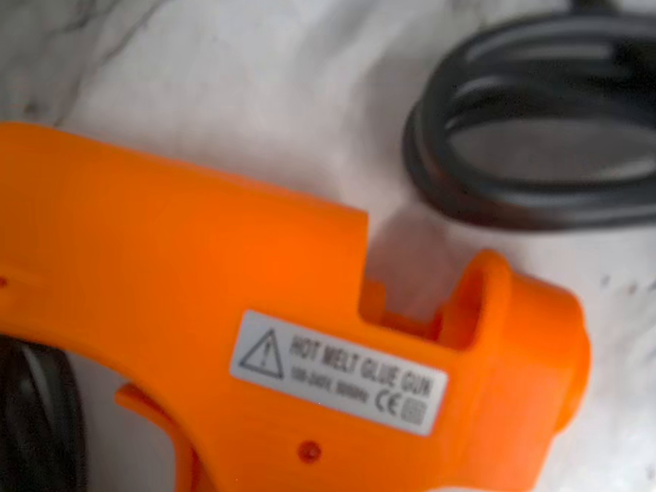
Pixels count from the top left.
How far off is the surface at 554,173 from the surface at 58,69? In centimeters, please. 8 cm or so.
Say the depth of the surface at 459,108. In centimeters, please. I'd say 8 cm.
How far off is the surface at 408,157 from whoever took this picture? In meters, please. The camera is 0.08 m from the surface at 408,157.
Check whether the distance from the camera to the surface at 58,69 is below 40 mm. Nope
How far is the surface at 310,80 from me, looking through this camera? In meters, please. I'd say 0.08 m.
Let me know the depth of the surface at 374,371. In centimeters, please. The camera is 7 cm from the surface at 374,371.
